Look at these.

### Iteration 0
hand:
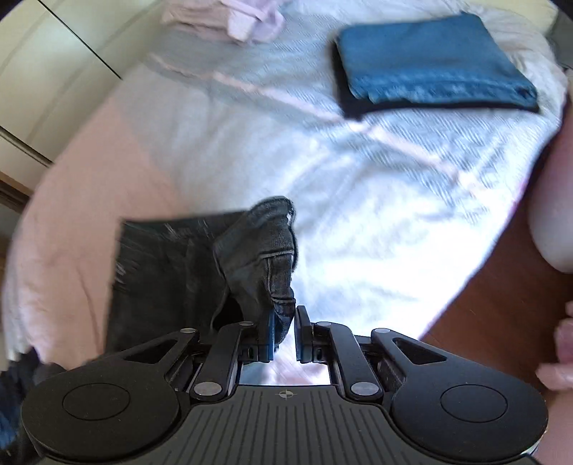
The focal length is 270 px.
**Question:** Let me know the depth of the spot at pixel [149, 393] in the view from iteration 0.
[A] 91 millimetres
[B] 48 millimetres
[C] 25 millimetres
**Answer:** [B]

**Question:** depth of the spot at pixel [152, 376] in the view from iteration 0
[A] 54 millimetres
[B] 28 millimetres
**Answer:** [A]


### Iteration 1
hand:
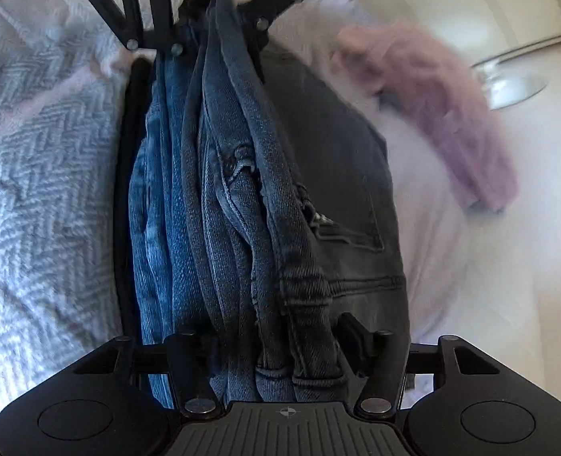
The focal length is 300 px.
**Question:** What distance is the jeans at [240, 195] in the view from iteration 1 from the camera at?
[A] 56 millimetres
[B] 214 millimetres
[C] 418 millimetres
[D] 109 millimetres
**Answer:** [D]

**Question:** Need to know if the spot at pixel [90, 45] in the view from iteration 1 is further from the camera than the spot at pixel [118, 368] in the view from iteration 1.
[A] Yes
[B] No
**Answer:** [A]

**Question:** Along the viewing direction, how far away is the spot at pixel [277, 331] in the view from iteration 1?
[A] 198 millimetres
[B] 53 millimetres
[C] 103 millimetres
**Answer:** [C]

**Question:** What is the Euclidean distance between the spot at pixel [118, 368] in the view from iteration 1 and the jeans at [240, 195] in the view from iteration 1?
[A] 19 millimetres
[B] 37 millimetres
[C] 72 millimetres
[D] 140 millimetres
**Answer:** [C]

